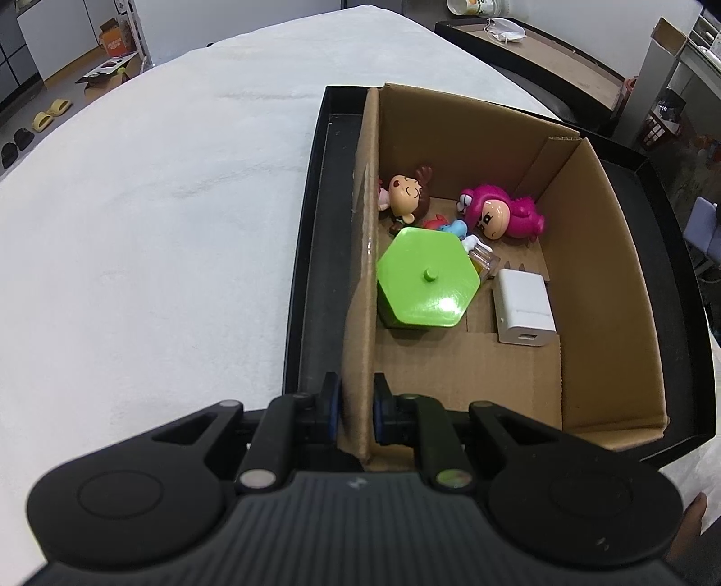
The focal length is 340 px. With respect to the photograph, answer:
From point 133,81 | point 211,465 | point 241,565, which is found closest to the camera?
point 241,565

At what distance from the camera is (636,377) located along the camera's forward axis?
0.122 meters

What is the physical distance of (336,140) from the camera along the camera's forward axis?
27.0 cm

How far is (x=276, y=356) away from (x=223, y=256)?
0.274 feet

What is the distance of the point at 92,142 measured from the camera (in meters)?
0.281

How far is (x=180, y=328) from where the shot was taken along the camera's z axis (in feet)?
0.660

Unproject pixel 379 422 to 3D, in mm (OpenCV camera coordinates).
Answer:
(7, 37, 99)

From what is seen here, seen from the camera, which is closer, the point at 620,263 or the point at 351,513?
the point at 351,513

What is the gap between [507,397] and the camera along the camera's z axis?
7.24 inches

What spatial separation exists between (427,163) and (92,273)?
0.899ft

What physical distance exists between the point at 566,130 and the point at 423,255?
0.135 meters

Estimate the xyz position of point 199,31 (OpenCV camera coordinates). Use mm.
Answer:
(-609, -1050, 883)

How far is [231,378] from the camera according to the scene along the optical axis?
19.1cm

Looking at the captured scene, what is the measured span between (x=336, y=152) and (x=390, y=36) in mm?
301

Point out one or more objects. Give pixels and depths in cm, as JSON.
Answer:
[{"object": "cardboard box", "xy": [600, 271], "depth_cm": 16.0}]

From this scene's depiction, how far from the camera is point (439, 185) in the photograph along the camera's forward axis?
224mm

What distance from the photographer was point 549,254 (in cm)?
21.4

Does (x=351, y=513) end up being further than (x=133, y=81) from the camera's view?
No
